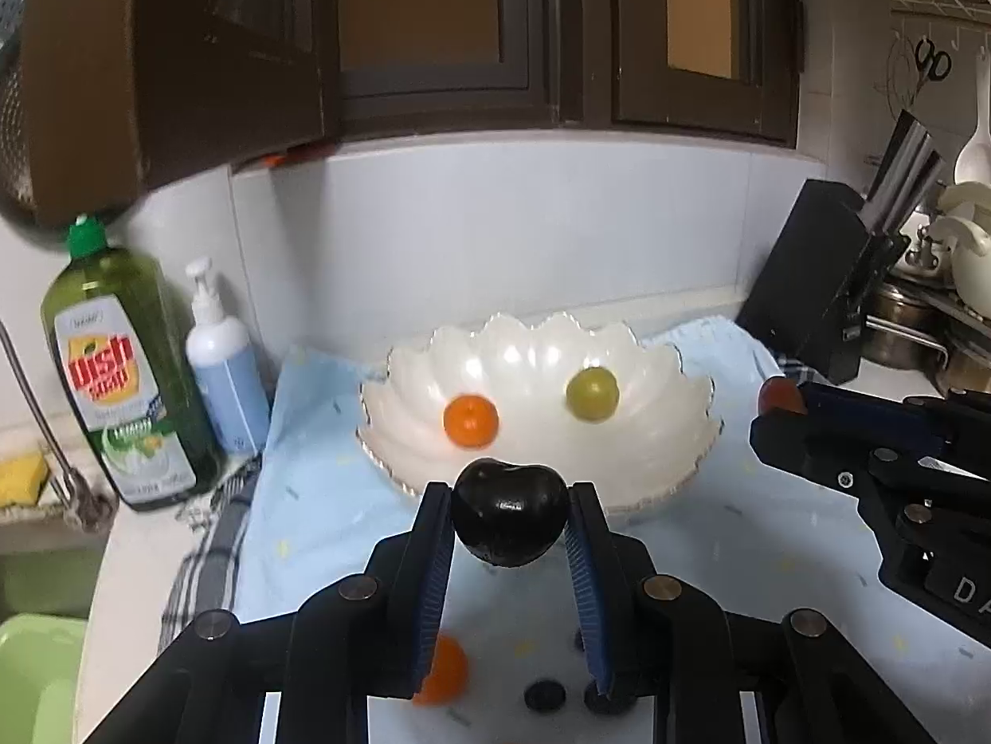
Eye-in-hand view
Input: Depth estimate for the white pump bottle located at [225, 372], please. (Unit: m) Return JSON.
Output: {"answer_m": 0.357}
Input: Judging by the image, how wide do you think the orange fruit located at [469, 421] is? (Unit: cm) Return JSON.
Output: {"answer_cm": 4.7}
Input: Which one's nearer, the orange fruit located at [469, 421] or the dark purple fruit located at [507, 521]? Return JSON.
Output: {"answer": "dark purple fruit"}
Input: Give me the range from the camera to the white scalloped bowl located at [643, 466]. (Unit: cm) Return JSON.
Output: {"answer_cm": 38.1}
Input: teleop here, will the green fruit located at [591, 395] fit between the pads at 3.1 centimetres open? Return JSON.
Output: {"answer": false}
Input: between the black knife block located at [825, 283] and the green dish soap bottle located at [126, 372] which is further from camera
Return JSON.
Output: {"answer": "black knife block"}
